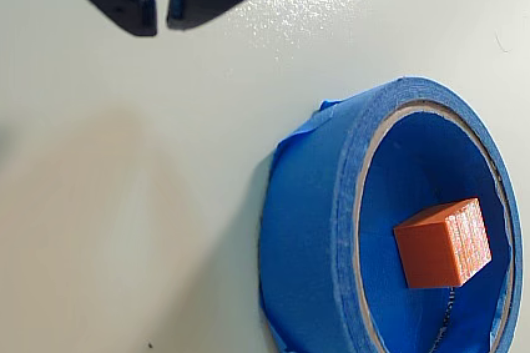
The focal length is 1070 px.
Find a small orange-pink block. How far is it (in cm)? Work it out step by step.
Position in the image: (443, 245)
Edges: (401, 257), (487, 237)
Apparent size = sqrt((487 - 401)^2 + (257 - 237)^2) = 88 px
Actual size ≈ 1.5 cm
Depth = focal length * actual size / apparent size = 1070 * 1.5 / 88 = 18.2 cm
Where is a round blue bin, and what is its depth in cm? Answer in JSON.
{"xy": [313, 237], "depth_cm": 16.1}
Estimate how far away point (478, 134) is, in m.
0.187
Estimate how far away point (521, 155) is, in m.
0.216
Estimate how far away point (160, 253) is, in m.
0.156
